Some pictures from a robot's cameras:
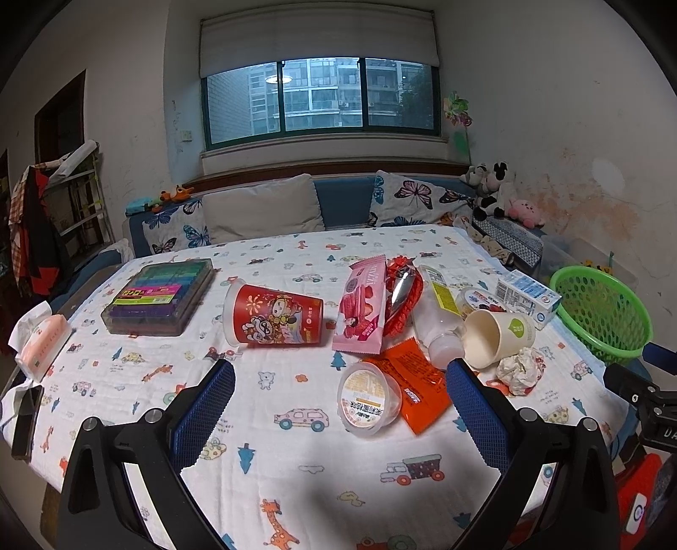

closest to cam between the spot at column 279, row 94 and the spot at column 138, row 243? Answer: The spot at column 138, row 243 sits closer.
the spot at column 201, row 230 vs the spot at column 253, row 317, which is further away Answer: It would be the spot at column 201, row 230.
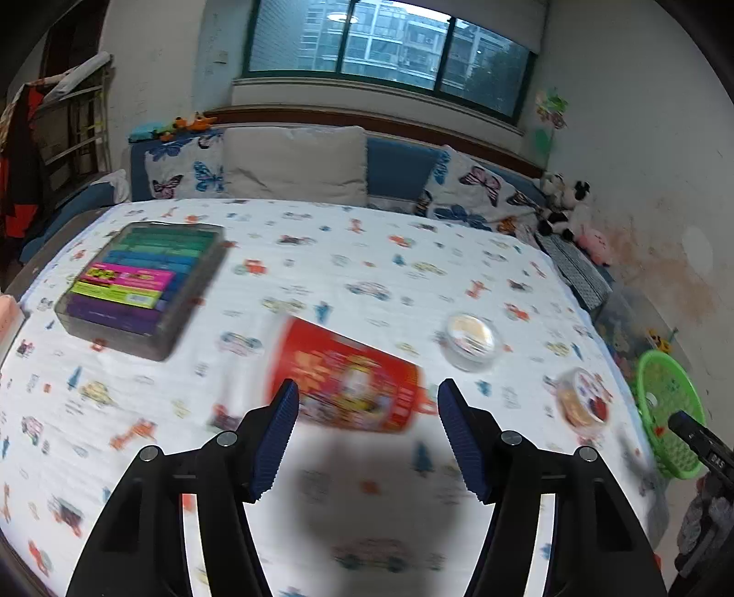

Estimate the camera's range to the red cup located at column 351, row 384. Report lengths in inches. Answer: It's about 7.1 inches away.
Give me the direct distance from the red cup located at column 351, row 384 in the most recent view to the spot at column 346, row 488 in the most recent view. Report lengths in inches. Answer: That's roughly 3.3 inches.
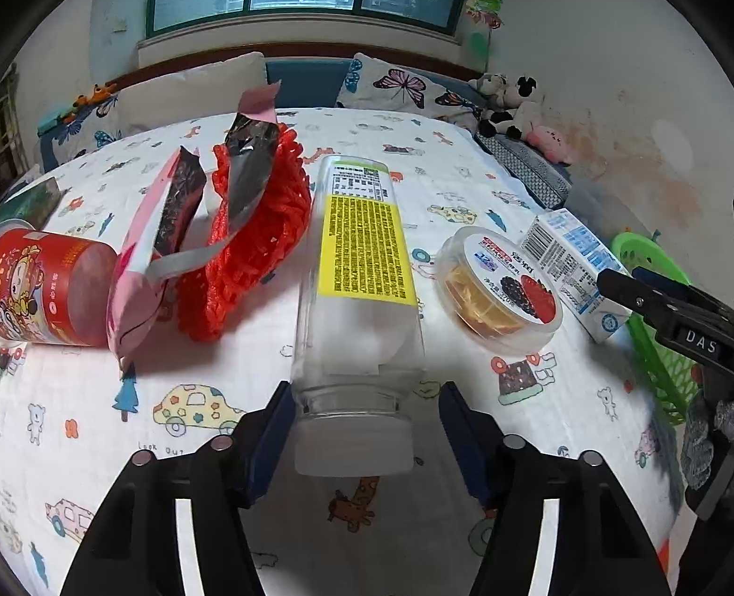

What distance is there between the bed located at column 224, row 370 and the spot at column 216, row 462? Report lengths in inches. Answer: Best guess: 2.7 inches.
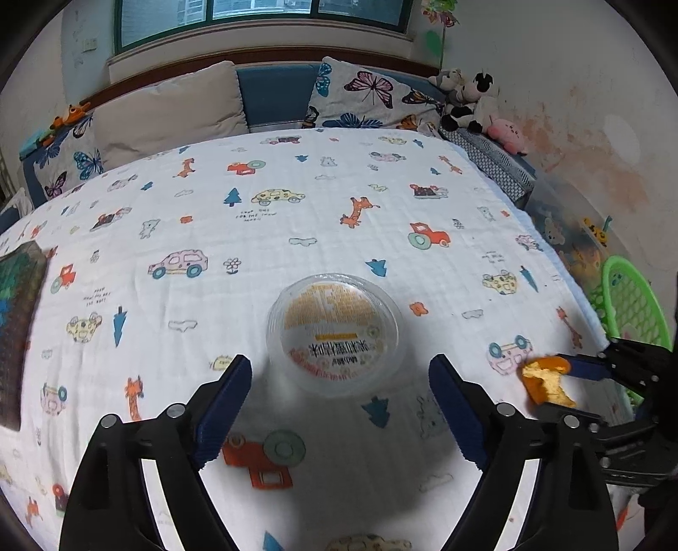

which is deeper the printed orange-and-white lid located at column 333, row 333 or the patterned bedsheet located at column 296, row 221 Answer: The patterned bedsheet is further away.
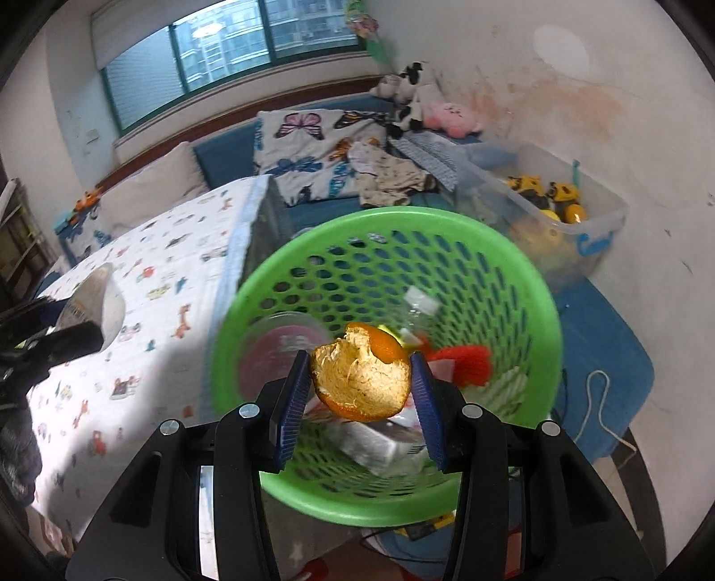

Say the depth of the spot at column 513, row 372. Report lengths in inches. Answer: It's roughly 7.3 inches from the lens.
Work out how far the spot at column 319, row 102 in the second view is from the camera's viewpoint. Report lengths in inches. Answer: 55.5 inches from the camera.
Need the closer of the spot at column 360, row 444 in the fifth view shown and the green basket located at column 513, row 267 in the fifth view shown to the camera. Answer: The green basket located at column 513, row 267 in the fifth view shown is nearer.
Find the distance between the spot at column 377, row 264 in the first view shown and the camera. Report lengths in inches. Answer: The camera is 12.5 inches from the spot at column 377, row 264 in the first view shown.
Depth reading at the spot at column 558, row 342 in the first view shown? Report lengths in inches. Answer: The camera is 11.1 inches from the spot at column 558, row 342 in the first view shown.
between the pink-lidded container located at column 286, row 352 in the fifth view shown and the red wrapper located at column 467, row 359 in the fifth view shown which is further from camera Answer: Probably the red wrapper.
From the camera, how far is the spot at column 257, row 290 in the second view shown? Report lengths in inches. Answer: Roughly 12.7 inches from the viewpoint.
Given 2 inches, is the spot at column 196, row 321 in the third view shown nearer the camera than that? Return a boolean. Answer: false
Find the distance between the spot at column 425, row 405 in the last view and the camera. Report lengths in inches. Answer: Roughly 3.6 inches from the viewpoint.
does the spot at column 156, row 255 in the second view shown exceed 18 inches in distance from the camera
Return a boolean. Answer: false
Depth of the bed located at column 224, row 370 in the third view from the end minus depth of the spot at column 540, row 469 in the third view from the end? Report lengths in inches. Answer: Depth difference is 2.6 inches.
